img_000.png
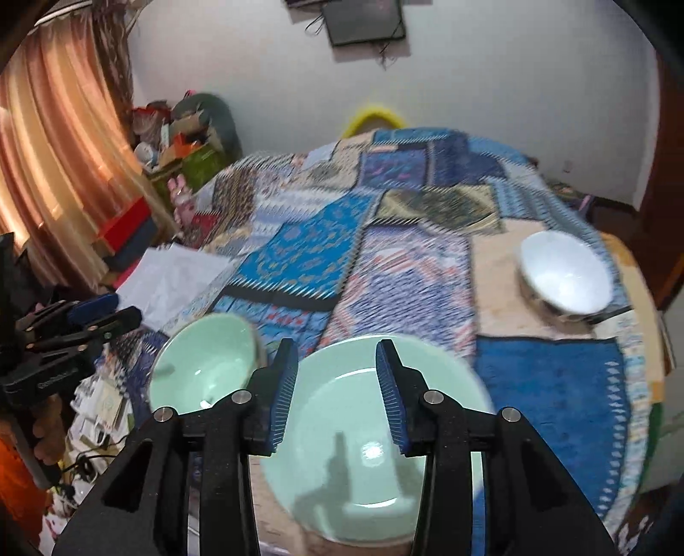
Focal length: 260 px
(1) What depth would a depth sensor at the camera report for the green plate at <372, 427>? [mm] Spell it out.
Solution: two hundred five millimetres
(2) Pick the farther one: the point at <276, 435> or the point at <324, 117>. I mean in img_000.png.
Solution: the point at <324, 117>
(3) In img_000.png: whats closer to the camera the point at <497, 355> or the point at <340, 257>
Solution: the point at <497, 355>
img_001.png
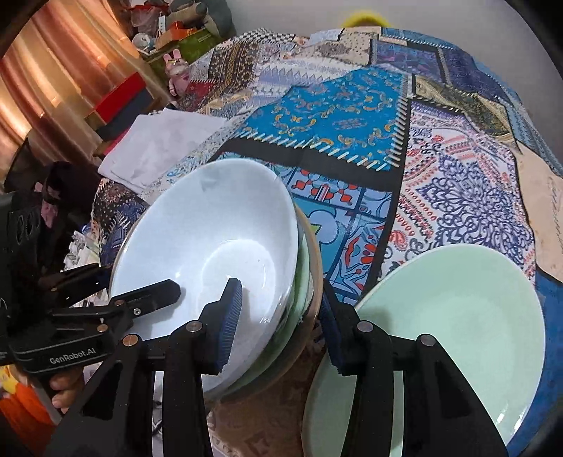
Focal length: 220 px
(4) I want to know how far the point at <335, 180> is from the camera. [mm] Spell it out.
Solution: one hundred eighty-seven millimetres
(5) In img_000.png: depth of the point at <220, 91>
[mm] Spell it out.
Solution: one thousand two hundred sixty-five millimetres
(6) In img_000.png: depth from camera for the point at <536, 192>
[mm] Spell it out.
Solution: four hundred fifty-three millimetres
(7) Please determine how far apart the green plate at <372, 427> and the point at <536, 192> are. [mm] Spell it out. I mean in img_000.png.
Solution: six hundred three millimetres
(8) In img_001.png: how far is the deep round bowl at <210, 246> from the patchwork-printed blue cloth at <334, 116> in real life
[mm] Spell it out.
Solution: two hundred four millimetres
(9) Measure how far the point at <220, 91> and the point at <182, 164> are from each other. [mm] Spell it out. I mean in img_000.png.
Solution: five hundred eighty-five millimetres
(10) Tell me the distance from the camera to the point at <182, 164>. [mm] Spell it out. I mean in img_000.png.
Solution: one thousand two hundred twenty-three millimetres
